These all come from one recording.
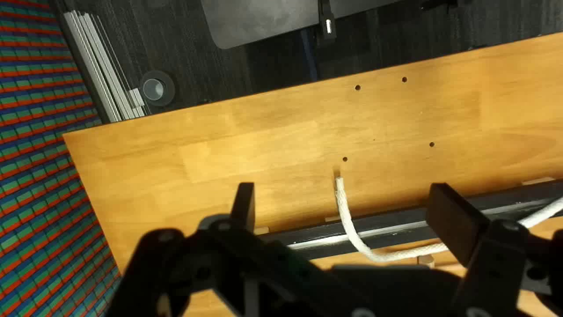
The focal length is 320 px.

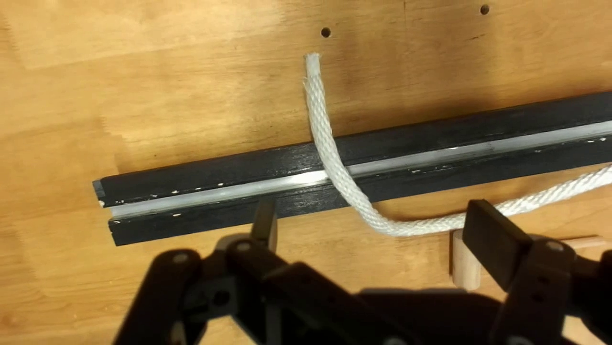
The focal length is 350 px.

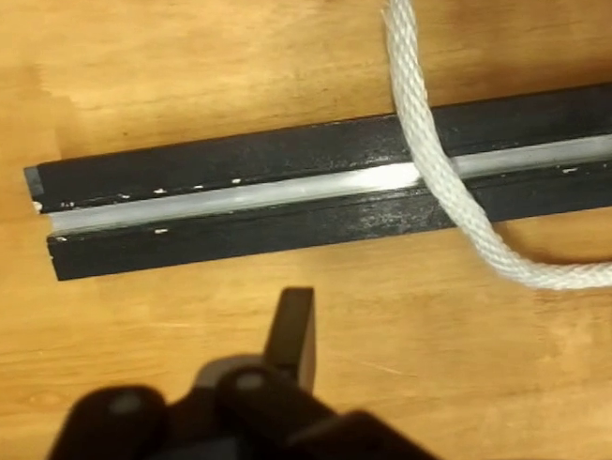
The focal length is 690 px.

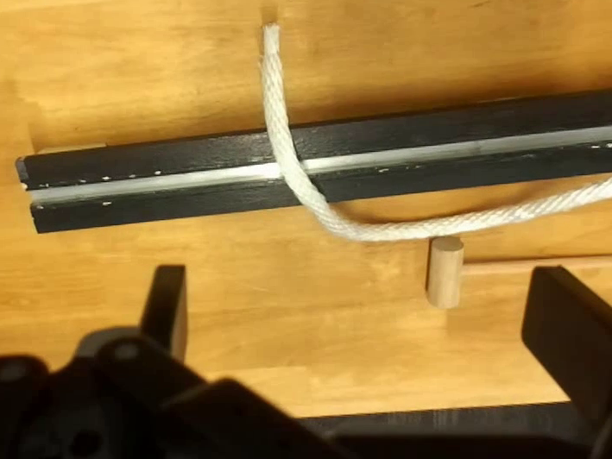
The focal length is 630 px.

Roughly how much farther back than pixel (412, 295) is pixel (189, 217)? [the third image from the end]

24.1 centimeters, approximately.

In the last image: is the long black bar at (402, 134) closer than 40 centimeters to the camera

No.

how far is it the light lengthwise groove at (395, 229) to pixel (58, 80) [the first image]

Best guess: 109.4 centimeters.

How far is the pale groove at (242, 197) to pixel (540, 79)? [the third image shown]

Roughly 19.3 centimeters.

